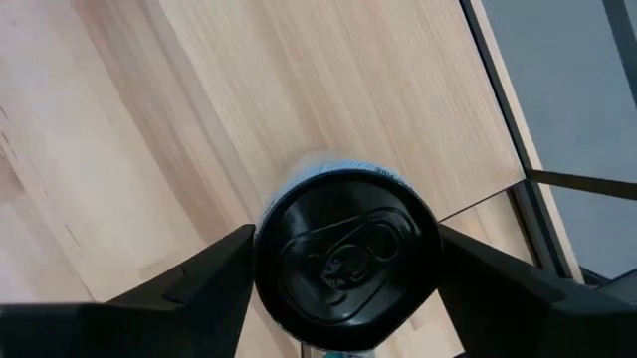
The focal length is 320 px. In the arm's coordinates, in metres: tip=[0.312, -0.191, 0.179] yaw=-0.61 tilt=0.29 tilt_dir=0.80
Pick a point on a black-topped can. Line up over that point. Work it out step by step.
Black-topped can: pixel (342, 261)
Where the gripper would land: (347, 236)
Error right in the image ≈ -0.004 m
Error up in the image ≈ -0.004 m
Image right, in the arm's axes = (cos(yaw), sin(yaw)) = (cos(-0.61), sin(-0.61)) = (0.820, -0.573)
Image up, in the arm's axes = (-sin(yaw), cos(yaw)) = (0.573, 0.820)
Move = error right * image right + error up * image up = -0.004 * (0.820, -0.573) + (-0.004) * (0.573, 0.820) = (-0.006, -0.001) m
New position = tip + move = (0.312, -0.191) + (-0.006, -0.001) = (0.306, -0.192) m
Distance to move = sqrt((-0.006)^2 + (-0.001)^2) = 0.006 m
Lined up to begin with (within 0.02 m)? 0.006 < 0.02, so yes
